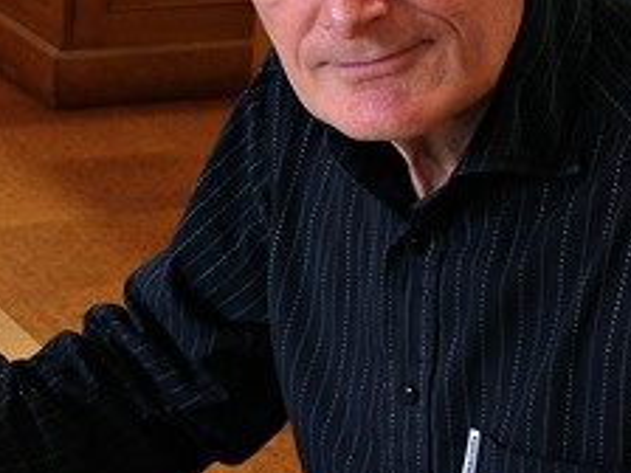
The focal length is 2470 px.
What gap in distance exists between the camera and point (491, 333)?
5.00 ft

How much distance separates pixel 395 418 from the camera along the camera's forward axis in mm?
1585

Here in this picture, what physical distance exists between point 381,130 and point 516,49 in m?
0.11

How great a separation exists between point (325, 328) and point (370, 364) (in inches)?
2.0

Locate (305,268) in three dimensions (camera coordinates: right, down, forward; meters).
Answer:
(-0.01, 0.02, 1.67)

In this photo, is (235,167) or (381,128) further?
(235,167)

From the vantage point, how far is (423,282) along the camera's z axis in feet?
5.11

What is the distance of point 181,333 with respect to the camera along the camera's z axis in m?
1.71

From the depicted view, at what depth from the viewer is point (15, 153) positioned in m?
4.63

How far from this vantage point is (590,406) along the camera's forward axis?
4.87ft

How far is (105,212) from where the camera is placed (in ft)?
14.3

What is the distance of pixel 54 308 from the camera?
12.8ft

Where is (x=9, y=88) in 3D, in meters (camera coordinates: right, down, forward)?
(-0.62, -0.30, 5.01)

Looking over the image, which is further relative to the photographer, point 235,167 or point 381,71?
point 235,167

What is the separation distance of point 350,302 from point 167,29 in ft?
11.2

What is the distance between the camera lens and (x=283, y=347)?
1.68m

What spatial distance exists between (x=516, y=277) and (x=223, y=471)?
6.53 ft

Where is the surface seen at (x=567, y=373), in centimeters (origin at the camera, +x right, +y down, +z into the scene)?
(15, 8, 149)

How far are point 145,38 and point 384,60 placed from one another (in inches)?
141

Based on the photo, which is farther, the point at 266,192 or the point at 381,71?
the point at 266,192

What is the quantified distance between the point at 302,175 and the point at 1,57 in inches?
138
